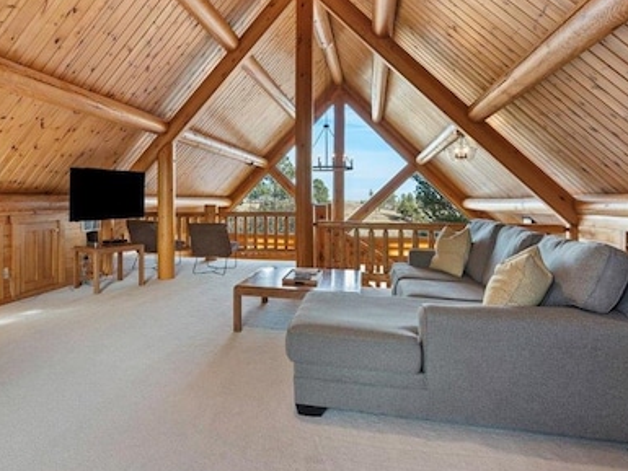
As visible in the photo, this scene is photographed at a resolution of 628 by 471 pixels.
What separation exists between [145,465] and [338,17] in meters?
5.03

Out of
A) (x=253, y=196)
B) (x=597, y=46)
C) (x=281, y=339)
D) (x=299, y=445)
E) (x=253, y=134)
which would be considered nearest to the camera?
(x=299, y=445)

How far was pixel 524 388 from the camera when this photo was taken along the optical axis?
2309mm

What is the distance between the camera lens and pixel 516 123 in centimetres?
481

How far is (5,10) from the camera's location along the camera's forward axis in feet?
9.83

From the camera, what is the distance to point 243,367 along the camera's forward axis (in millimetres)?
3090

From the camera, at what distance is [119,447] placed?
2.06m

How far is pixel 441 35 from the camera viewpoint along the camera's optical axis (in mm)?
4511

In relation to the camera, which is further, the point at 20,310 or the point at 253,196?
the point at 253,196

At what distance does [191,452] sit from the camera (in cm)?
206

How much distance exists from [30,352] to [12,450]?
4.58ft

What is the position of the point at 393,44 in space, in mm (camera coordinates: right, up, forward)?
(876, 2170, 5277)

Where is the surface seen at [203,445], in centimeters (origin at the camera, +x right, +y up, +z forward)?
(-51, -93, 211)

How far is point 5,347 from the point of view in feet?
10.7

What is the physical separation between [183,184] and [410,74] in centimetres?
506

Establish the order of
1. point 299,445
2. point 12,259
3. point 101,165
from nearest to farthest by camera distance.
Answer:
point 299,445
point 12,259
point 101,165

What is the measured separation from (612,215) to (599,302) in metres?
2.72

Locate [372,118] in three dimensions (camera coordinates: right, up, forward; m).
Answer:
(1.16, 2.46, 9.74)

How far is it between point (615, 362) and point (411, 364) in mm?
846

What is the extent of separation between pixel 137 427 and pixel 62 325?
214cm

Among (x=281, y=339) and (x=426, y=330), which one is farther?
(x=281, y=339)

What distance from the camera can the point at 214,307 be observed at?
4.69 metres

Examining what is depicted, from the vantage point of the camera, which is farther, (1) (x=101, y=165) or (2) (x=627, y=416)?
(1) (x=101, y=165)
